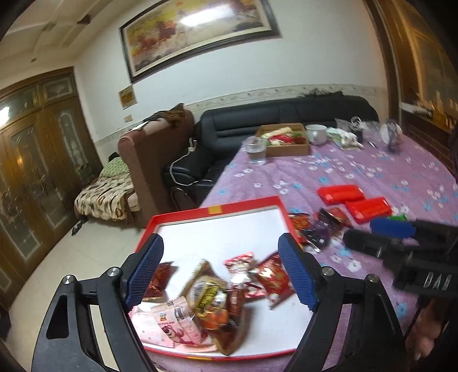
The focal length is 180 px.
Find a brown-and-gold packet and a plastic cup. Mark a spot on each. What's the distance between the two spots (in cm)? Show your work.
Brown-and-gold packet: pixel (209, 298), depth ≈ 15.8 cm
Plastic cup: pixel (256, 150), depth ≈ 52.4 cm
Gap across the image ≈ 25.8 cm
Depth gap = 52.4 - 15.8 = 36.6 cm
Straight-line distance = √(gap across the image² + depth gap²) = √(25.8² + 36.6²) = 44.8 cm
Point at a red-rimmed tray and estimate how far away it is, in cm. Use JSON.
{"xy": [212, 213], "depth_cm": 34.0}
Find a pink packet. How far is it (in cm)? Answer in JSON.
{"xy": [172, 323], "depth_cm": 13.6}
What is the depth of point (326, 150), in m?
0.533
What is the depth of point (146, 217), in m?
1.493
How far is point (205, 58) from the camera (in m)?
1.531
